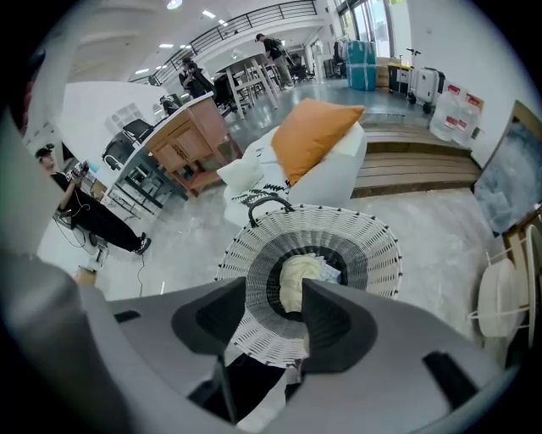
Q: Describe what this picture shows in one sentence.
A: A gripper is held above a woven basket with some cloth in it, in a bright, open room with a white seat, an orange cushion, wooden steps and several people in the background.
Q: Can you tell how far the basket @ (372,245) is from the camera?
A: 31.2 centimeters
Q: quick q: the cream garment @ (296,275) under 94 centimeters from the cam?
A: yes
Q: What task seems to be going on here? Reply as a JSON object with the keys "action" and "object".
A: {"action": "putting into or taking out of a basket", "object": "cloth items"}
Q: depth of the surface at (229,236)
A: 92.2 centimeters
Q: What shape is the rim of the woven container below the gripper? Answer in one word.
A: Round
